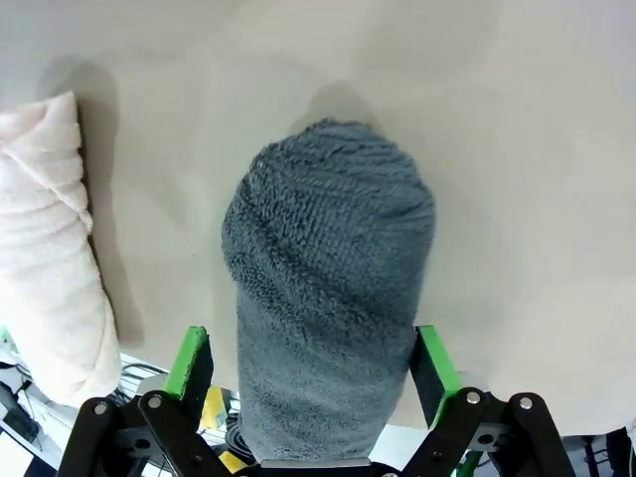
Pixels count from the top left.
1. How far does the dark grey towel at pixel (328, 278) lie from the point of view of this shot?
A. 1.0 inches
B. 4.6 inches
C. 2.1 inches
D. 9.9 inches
B
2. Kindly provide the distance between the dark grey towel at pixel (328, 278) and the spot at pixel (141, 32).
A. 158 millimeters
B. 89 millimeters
A
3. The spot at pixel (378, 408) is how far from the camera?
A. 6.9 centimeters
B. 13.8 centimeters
B
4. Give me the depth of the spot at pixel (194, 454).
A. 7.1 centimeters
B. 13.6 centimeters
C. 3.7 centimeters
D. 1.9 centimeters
A
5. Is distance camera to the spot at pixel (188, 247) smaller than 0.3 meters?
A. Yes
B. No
A
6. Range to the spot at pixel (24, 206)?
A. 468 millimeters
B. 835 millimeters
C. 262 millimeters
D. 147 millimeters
D
